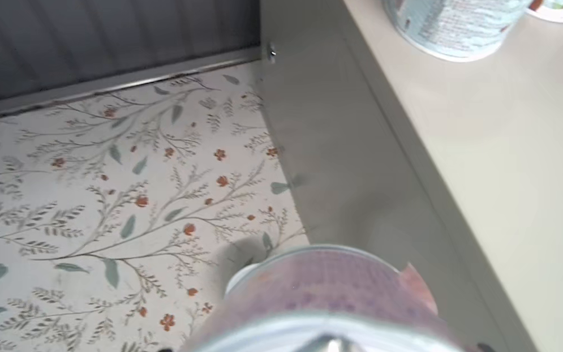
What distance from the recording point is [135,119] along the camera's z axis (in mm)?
583

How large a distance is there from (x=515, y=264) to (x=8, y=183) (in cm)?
59.3

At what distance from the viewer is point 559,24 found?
0.213m

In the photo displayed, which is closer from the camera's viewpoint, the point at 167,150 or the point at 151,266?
the point at 151,266

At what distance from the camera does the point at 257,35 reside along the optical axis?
0.661 meters

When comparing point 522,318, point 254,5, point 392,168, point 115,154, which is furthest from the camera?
point 254,5

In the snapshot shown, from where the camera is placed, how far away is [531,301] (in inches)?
5.78

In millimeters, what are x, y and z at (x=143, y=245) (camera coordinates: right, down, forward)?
(-171, 80, 510)

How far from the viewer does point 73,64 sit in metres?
0.599

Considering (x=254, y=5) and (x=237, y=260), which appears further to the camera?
(x=254, y=5)

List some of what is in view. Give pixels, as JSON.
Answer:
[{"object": "pink-labelled can", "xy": [329, 299]}]

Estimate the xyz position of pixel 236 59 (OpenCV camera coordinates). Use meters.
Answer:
(-0.072, -0.184, 0.640)

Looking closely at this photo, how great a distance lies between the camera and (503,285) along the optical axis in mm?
149

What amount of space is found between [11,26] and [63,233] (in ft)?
0.846

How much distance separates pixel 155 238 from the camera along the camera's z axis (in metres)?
0.514

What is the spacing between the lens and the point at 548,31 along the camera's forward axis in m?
0.210

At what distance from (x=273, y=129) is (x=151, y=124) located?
7.15 inches

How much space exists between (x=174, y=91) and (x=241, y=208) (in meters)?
0.210
